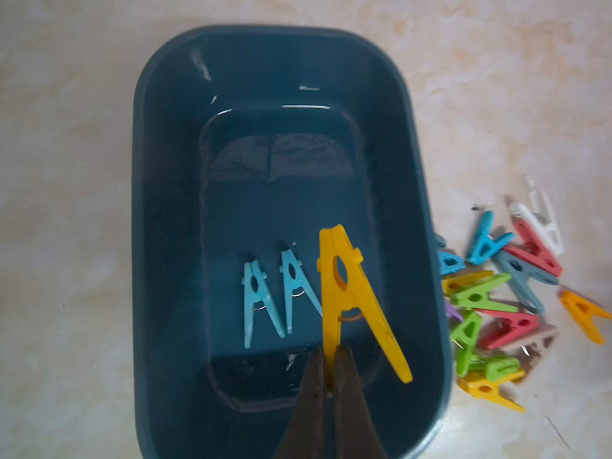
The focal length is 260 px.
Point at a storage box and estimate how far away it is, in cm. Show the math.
Position in the image: (161, 239)
Edge pixels: (132, 243), (436, 241)
Size in pixels = sqrt((436 - 132)**2 + (243 - 241)**2) = 304 px
Real size ~ 16.4 cm
Depth = focal length * real size / size in pixels = 260 * 16.4 / 304 = 14.0 cm
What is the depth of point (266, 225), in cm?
19.6
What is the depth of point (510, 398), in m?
0.216
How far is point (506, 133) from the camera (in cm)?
25.2
